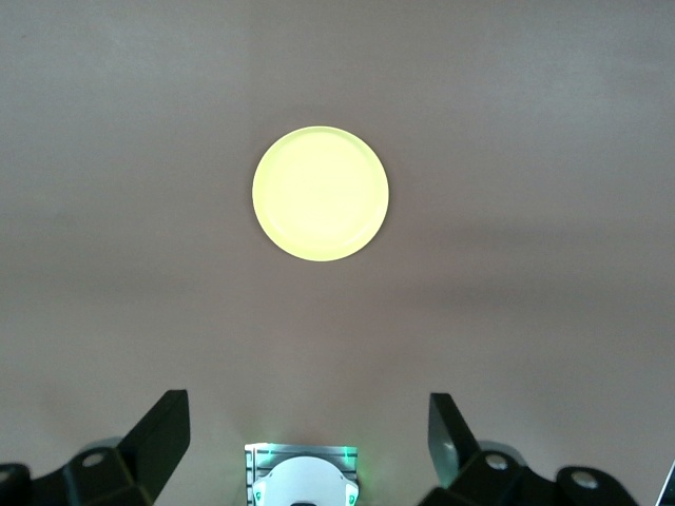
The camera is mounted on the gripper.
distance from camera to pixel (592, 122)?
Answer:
about 0.543m
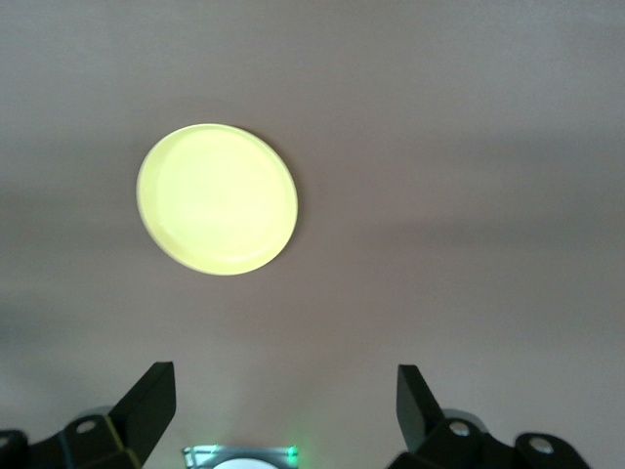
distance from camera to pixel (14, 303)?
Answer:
about 0.522m
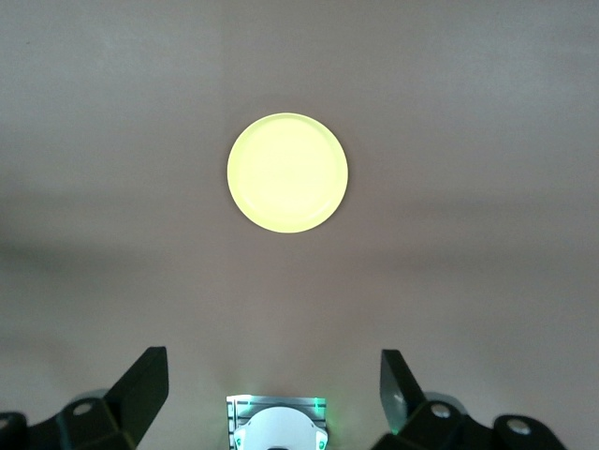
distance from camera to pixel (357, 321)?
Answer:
about 0.648m
